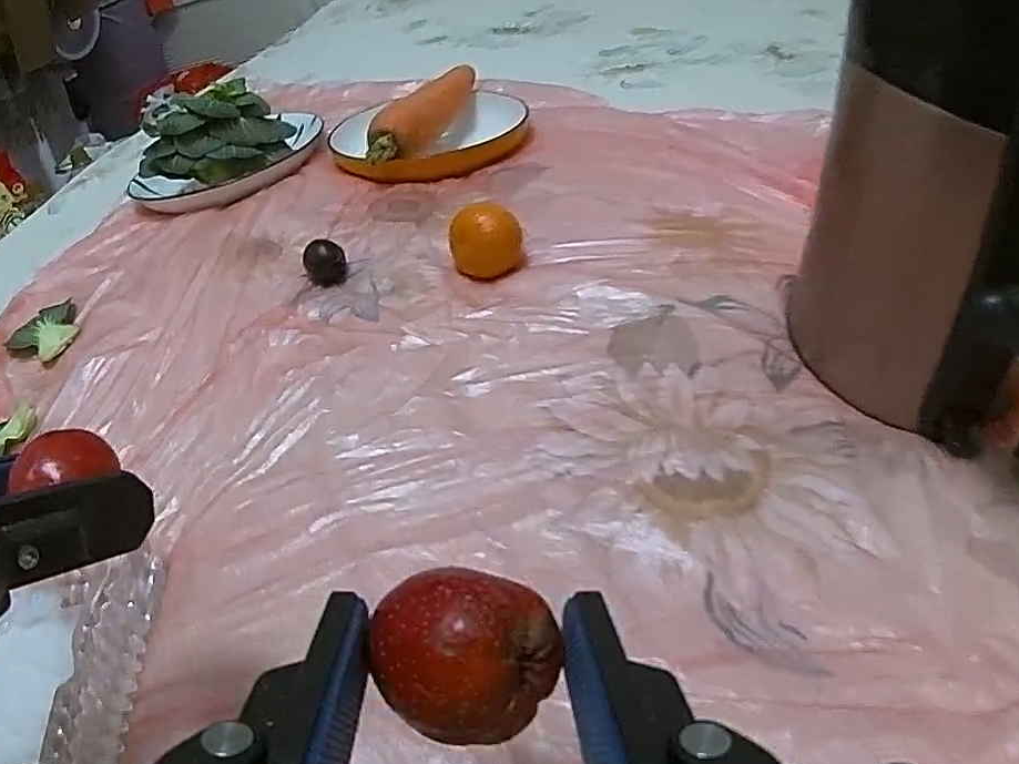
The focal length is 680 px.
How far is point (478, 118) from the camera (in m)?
0.550
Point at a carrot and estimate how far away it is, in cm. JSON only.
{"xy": [413, 121], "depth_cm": 49.0}
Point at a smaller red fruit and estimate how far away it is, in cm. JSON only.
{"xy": [61, 456], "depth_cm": 13.8}
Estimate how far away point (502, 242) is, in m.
0.374
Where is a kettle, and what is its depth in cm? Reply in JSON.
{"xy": [1004, 101], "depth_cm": 16.9}
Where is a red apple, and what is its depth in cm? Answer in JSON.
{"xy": [468, 651], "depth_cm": 10.1}
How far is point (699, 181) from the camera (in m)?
0.432
